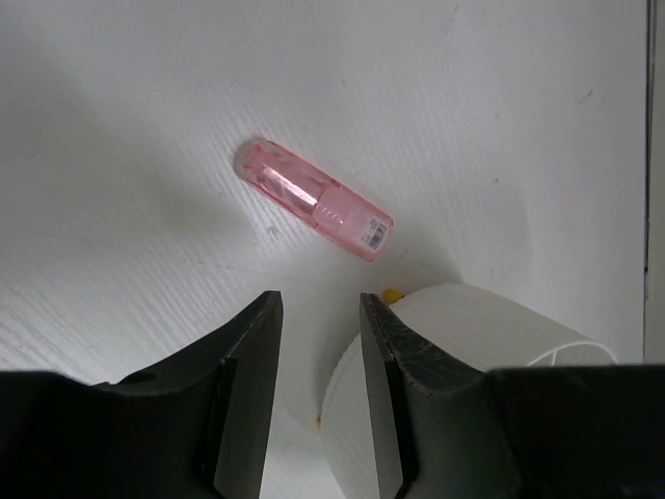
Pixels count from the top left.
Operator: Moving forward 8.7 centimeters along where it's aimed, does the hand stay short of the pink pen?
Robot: nope
